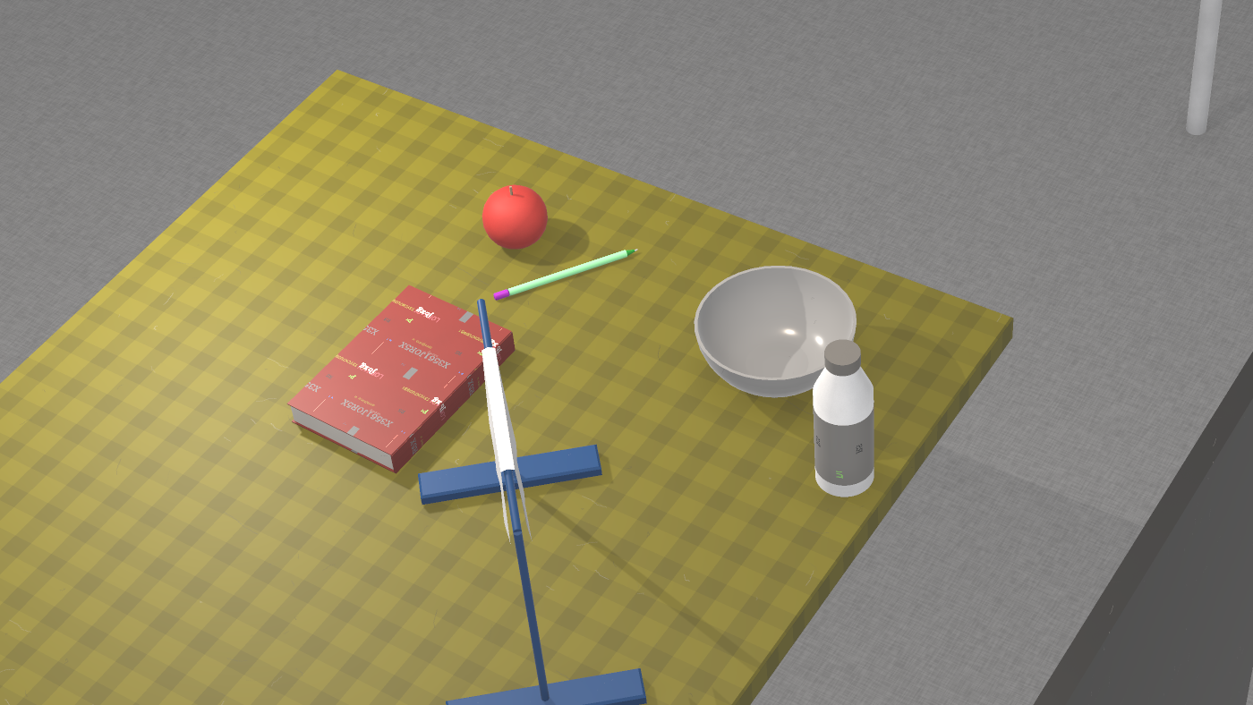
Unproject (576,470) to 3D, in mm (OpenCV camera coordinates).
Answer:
(-44, 103, 2107)

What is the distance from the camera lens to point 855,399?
199.8 centimetres

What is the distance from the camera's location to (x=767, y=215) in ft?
10.998

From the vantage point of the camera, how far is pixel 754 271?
2200 millimetres

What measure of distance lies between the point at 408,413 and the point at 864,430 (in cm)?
41.5

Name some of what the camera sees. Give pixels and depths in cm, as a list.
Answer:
- bowl (772,328): 221.6 cm
- bottle (843,422): 201.0 cm

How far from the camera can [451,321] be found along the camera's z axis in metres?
2.231

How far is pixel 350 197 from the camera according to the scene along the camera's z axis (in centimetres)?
240.2

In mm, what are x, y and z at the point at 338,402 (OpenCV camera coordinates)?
(-260, 45, 2169)

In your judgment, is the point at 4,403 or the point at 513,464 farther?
the point at 4,403

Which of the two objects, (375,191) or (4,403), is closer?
(4,403)

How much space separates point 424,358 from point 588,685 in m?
0.400

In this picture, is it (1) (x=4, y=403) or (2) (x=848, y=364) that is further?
(1) (x=4, y=403)

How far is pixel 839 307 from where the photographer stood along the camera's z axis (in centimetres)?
218.0

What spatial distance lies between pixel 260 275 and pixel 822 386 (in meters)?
0.622

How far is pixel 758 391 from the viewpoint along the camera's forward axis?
2122 millimetres

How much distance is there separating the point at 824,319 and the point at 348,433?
44.4cm

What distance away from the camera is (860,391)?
199.9cm
